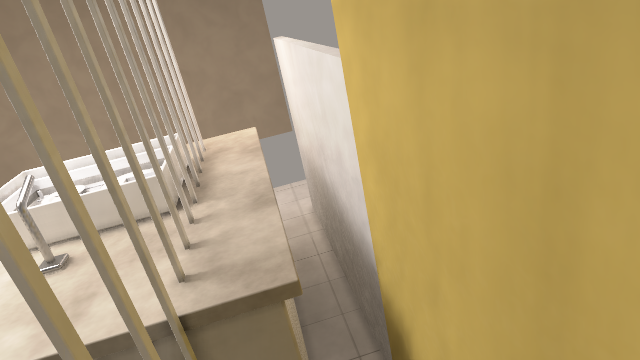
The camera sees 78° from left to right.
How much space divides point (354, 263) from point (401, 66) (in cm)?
142.6

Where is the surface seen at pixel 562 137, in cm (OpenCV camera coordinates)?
(19.7, -3.4, 32.3)

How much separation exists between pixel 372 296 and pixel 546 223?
54.07 inches

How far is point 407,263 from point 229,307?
1.425 ft

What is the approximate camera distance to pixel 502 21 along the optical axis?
356 mm

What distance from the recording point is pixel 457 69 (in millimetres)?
451

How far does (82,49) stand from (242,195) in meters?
0.782

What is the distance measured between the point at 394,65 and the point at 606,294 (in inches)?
16.81

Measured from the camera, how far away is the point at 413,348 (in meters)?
1.003

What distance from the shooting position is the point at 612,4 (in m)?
0.252

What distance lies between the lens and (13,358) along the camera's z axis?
35.83 inches

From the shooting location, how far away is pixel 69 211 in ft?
1.943

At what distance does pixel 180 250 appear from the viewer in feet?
3.976

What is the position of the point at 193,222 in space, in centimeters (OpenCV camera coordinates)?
(-43.3, 14.6, 136.5)

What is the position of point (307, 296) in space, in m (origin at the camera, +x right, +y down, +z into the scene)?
(-0.072, 0.672, 2.298)

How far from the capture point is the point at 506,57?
0.364 meters

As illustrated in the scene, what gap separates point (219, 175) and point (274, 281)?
34.65 inches

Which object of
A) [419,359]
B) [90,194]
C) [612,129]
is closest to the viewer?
[612,129]

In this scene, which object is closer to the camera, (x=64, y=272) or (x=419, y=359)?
(x=419, y=359)

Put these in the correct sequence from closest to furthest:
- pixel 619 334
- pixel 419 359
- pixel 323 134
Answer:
pixel 619 334 → pixel 419 359 → pixel 323 134

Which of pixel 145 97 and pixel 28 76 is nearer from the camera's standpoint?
pixel 145 97

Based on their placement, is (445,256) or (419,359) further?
(419,359)

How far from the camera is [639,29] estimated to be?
240 millimetres
